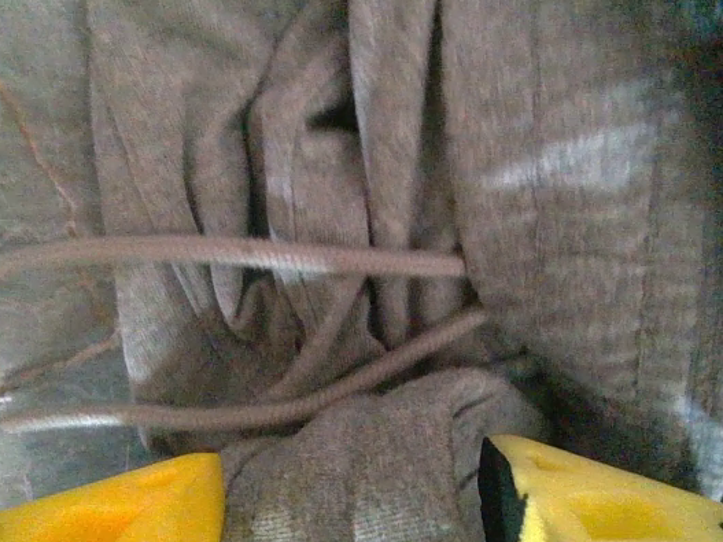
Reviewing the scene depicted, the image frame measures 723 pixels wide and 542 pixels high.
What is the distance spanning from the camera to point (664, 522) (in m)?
0.066

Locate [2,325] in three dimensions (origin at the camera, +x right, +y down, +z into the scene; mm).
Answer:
(-85, 13, 124)

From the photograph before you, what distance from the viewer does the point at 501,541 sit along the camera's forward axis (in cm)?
8.2

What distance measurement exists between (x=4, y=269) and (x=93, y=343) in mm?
28

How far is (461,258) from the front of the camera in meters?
0.114

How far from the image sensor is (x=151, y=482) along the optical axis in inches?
3.03

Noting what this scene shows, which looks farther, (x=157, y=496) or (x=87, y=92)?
(x=87, y=92)

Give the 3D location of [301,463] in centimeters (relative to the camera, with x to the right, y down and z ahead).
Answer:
(-1.0, 3.2, 9.0)

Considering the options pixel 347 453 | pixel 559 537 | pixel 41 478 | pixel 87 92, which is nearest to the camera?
pixel 559 537

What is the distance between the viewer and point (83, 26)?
0.368 ft

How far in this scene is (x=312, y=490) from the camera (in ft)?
0.278

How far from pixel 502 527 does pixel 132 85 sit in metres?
0.113

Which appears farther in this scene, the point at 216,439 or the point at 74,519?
the point at 216,439

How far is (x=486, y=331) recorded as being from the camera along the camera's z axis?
11.7 cm

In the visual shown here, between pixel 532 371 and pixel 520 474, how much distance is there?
4.1 centimetres

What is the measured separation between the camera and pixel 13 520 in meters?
0.066

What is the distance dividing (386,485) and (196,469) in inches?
1.14

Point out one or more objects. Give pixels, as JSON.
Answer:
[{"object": "drawstring cord", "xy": [253, 253]}, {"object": "trousers", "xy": [571, 209]}]
